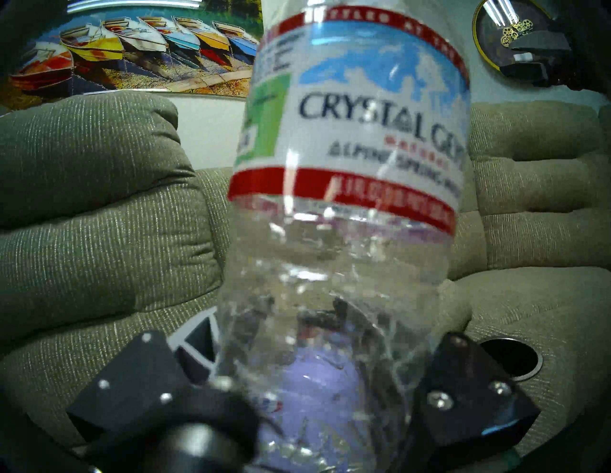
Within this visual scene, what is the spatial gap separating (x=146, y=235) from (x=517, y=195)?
1.090 metres

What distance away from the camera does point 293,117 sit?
64mm

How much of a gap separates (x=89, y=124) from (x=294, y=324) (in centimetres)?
50.8

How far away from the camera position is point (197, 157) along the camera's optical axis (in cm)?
83.2

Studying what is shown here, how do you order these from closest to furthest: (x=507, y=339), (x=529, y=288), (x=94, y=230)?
(x=507, y=339), (x=94, y=230), (x=529, y=288)

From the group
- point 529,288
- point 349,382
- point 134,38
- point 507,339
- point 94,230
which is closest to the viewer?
point 349,382

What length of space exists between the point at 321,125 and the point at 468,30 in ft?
6.099

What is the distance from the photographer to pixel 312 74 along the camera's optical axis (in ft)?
0.205

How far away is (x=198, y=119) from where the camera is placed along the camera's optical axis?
0.824m

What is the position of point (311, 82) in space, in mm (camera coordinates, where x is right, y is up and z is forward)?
(2, 43, 62)

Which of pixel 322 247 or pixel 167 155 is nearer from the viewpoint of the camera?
pixel 322 247

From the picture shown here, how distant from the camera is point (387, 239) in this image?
61 mm

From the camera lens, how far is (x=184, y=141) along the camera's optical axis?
31.56 inches

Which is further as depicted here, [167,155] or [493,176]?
[493,176]

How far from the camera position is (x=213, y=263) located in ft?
1.532

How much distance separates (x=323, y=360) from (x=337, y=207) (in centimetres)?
3.9

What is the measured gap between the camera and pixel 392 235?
2.41 inches

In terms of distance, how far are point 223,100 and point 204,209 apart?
62.1 cm

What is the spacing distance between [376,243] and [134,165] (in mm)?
476

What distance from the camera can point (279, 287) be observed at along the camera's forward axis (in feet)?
0.204

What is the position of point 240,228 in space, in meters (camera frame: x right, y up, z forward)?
(-0.020, 0.002, 0.073)

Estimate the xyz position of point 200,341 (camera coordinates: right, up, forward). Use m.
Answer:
(-0.040, -0.041, 0.086)

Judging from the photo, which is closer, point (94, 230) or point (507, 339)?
point (507, 339)
